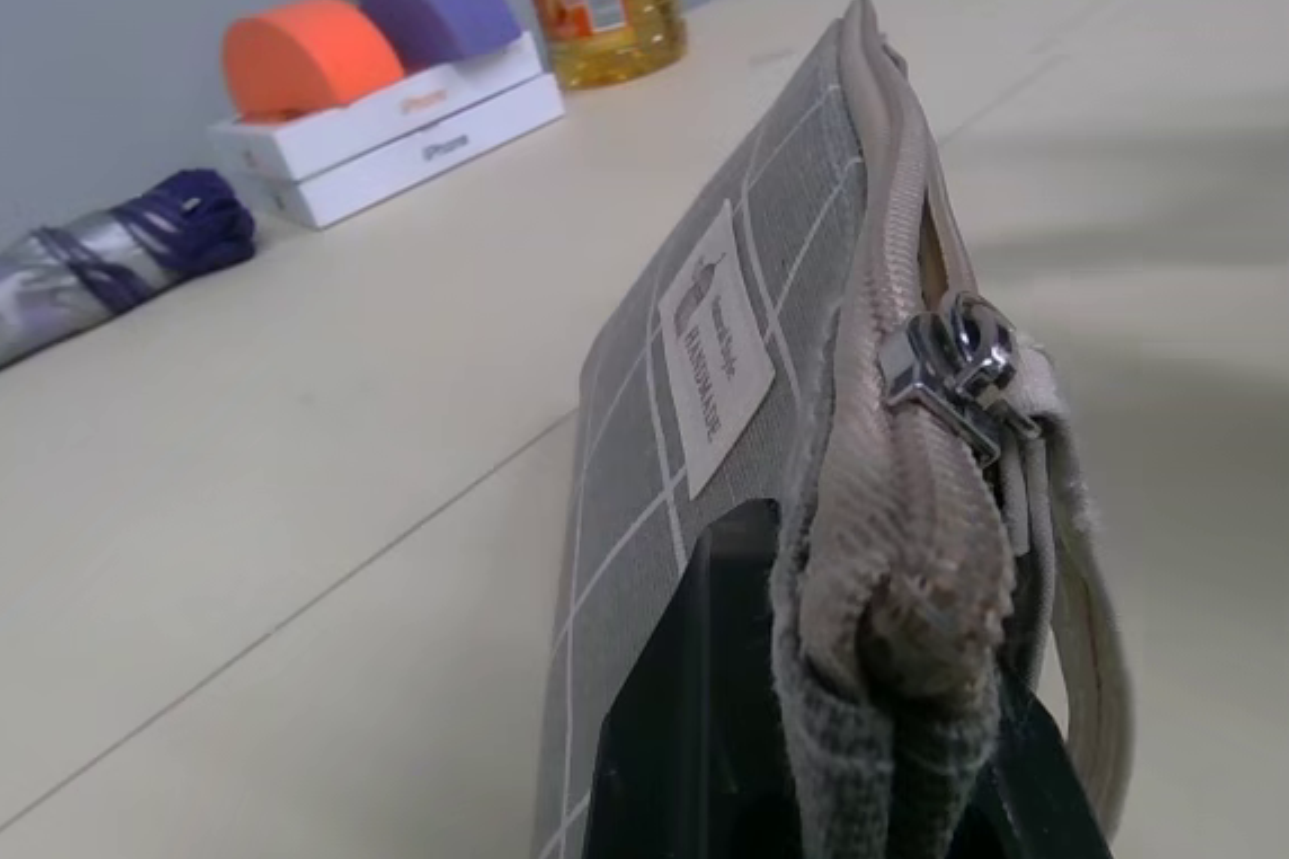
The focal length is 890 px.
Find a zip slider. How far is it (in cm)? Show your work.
Location: (952, 361)
Opposite edges: (918, 313), (1000, 449)
Span in pixels = sqrt((1000 - 918)**2 + (449 - 313)**2) = 159 px
Real span ~ 1.3 cm
Depth = focal length * real span / span in pixels = 890 * 1.3 / 159 = 7.3 cm
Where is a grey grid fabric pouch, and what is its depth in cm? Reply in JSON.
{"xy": [902, 546], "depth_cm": 5.8}
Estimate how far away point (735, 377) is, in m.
0.14
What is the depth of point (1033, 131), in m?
0.38
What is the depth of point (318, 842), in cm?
16.5
